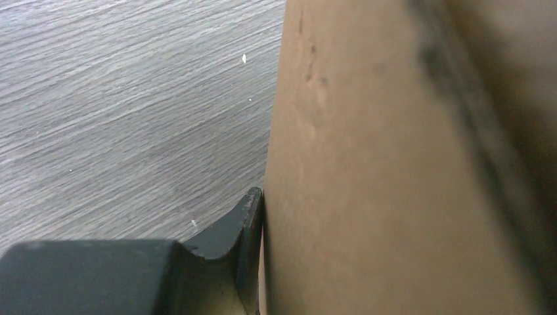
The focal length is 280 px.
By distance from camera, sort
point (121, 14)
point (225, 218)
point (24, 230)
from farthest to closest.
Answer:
point (121, 14) > point (24, 230) > point (225, 218)

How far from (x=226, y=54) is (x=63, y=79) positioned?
9.3 cm

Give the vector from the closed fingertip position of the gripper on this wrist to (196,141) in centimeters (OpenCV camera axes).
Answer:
(-4.8, -2.9, 2.7)

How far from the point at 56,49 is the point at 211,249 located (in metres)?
0.154

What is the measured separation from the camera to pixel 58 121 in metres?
0.150

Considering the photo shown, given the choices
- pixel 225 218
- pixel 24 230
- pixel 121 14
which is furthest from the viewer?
pixel 121 14

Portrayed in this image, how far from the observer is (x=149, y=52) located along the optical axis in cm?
16.9

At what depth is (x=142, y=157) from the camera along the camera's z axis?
6.48 inches

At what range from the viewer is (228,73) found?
0.612ft

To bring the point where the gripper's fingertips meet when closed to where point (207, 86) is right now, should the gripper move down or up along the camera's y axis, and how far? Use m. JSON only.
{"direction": "up", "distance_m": 0.064}

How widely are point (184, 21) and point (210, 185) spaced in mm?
105

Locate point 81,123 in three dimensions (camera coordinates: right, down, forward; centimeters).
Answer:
(-10.8, -1.9, 15.3)

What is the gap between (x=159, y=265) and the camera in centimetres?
3.2

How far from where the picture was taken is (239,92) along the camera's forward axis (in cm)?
18.9

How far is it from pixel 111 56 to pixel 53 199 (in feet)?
0.277

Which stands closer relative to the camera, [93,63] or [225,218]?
[225,218]

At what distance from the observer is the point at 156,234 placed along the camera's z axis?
0.165 metres

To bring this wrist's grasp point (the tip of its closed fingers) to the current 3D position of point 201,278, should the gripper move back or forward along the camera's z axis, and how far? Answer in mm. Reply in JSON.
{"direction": "back", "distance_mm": 103}

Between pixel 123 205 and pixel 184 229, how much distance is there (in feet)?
0.121

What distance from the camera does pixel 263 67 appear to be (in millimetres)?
196

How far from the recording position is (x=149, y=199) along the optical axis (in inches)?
6.49

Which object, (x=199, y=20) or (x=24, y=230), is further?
(x=199, y=20)

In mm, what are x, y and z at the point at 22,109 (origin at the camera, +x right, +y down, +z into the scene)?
(-132, -26, 144)

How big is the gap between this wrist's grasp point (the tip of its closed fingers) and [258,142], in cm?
5.3

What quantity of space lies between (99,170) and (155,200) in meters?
0.034

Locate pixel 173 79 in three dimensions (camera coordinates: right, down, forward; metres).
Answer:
(-0.064, -0.049, 0.173)
